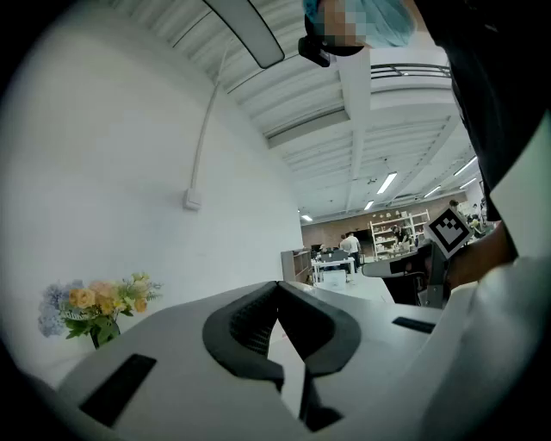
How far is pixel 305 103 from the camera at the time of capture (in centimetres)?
126.2

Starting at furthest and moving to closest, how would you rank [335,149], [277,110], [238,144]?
[335,149] → [277,110] → [238,144]

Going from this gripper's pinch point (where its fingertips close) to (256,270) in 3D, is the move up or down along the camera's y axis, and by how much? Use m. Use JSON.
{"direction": "down", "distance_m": 0.373}

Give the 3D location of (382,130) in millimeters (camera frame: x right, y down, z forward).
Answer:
(1824, -1482, 1574)

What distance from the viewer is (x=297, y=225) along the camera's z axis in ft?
7.665

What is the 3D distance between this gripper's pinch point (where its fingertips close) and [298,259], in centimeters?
151.8

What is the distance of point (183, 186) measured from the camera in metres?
0.576

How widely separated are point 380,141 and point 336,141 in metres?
0.957

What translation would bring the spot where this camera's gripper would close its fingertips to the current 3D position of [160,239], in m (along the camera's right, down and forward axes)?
(-0.493, 0.039, 0.326)

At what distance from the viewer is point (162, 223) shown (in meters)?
0.454

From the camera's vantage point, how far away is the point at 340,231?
475.2 centimetres

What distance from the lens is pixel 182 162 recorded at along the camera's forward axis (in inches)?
22.86

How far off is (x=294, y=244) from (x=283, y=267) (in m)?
0.596

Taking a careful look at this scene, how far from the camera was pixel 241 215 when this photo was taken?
0.962 m

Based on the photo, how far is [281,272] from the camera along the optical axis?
4.471ft

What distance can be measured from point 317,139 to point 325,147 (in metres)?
0.277

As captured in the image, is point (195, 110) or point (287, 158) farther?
point (287, 158)

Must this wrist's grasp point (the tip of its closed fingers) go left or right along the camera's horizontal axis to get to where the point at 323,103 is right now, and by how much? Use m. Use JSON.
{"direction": "right", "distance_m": 0.587}

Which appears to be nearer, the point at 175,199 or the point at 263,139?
the point at 175,199

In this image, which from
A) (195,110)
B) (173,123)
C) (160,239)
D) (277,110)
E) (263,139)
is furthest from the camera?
(263,139)

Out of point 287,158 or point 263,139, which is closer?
point 263,139

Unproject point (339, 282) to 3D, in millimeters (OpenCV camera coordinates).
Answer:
(1937, 1993, 3441)

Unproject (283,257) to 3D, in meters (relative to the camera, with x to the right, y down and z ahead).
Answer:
(0.090, 0.458, 1.413)

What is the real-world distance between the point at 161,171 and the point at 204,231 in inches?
14.61

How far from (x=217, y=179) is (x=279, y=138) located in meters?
1.350

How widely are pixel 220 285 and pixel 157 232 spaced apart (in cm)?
44.0

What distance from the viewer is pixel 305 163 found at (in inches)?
98.91
